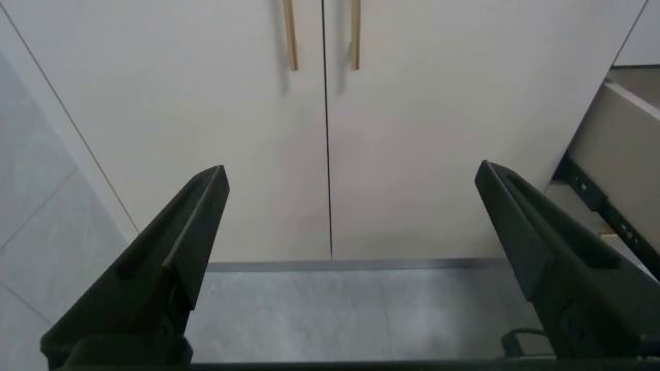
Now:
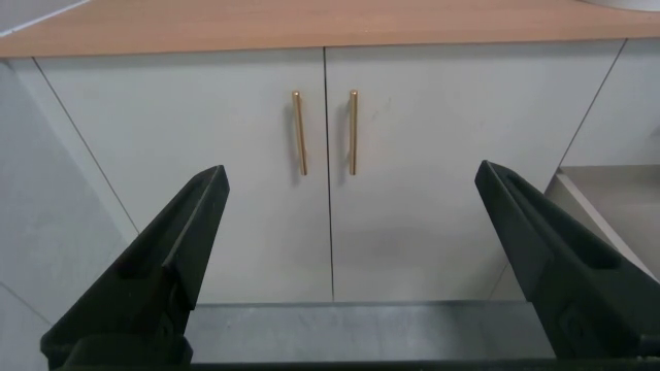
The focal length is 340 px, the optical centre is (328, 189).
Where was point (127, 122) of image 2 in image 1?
out of view
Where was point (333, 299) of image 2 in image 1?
[331, 257]
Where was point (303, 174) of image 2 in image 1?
[294, 70]
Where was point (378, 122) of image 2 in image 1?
out of view
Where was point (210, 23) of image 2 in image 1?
out of view
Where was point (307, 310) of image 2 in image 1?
[303, 275]
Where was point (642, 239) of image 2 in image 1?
out of view
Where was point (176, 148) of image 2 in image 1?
[135, 36]
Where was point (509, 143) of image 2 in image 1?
[550, 30]
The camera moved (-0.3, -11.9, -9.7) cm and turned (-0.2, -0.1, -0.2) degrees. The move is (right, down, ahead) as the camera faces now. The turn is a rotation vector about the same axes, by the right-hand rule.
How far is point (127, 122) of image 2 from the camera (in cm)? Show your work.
In image 1: out of view, so can't triangulate
Estimated depth ~ 45.1 cm
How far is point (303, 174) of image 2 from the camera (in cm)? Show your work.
In image 1: (294, 70)
Lens distortion: small
Corrected for the turn = (294, 70) rotated by (0.2, 0.1, 0.2) degrees = (295, 69)
Parallax in y = 69 - 174 = -105 px
Pixels from centre = 69 - 189 = -120 px
Depth = (focal length * move down - pixels from centre * move ahead) / parallax = (340 * (-11.9) - (-120) * (-9.7)) / (-105) = (-4046 - 1164) / (-105) = -5210 / (-105) = 49.6 cm
